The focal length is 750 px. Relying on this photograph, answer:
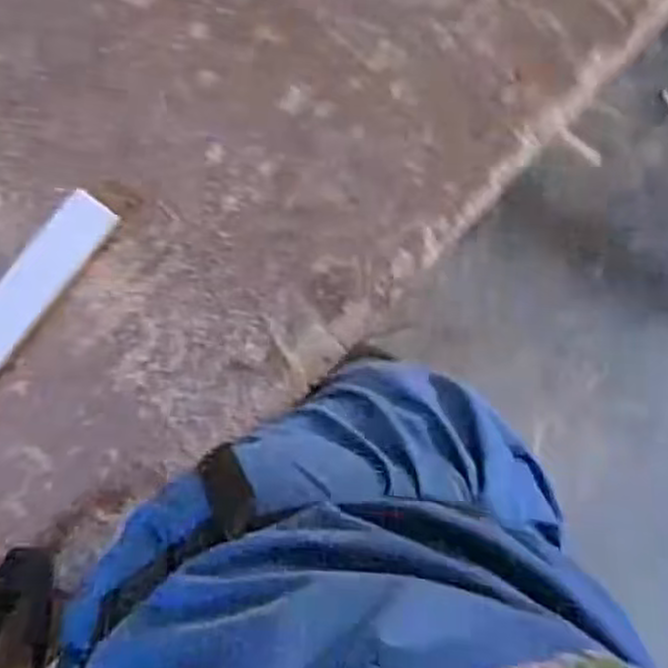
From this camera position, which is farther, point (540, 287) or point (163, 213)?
point (540, 287)

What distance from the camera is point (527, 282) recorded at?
1.393 meters

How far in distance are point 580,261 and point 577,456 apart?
0.359 m

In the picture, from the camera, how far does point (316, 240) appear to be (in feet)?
1.909

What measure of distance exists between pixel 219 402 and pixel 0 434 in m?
0.161

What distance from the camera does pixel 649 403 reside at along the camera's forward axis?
1442 mm

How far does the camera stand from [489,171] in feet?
1.928

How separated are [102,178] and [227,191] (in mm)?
95

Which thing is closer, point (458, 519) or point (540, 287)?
point (458, 519)

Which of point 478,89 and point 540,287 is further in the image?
point 540,287

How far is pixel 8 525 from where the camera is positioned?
579 mm

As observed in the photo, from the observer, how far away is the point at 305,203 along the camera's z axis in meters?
0.578

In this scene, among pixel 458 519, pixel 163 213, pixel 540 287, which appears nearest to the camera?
pixel 458 519

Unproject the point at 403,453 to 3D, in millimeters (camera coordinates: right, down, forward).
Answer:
(39, 66, 448)

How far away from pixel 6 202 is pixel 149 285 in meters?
0.123

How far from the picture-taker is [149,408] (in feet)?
1.895

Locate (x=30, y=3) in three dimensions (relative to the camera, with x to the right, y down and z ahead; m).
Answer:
(-0.233, -0.252, 0.543)

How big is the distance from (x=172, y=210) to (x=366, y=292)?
0.161 m

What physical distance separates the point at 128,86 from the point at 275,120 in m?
0.116

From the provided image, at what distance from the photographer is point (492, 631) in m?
0.291

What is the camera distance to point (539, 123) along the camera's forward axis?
1.943ft

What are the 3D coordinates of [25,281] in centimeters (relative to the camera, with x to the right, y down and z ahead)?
(-22.6, -4.0, 55.0)

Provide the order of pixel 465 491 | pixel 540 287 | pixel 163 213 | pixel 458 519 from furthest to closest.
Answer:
1. pixel 540 287
2. pixel 163 213
3. pixel 465 491
4. pixel 458 519
